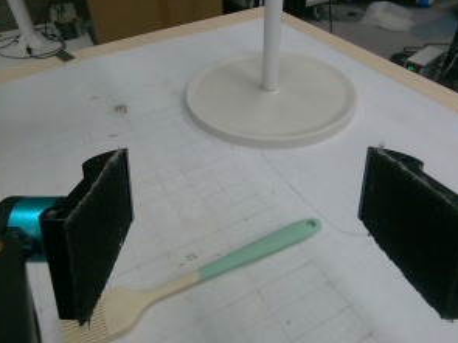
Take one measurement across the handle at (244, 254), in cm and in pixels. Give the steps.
Real span: about 10.4 cm
Opposite edges: (199, 274), (319, 222)
Span in the image = sqrt((319 - 199)^2 + (274 - 222)^2) = 131 px
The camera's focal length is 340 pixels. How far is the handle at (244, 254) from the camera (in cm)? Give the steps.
Distance = focal length * real span / span in the image = 340 * 10.4 / 131 = 27.0 cm
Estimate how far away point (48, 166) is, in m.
0.353
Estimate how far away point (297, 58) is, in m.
0.477
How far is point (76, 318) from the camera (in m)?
0.070
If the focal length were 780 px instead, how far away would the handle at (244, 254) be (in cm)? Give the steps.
Distance = focal length * real span / span in the image = 780 * 10.4 / 131 = 61.9 cm
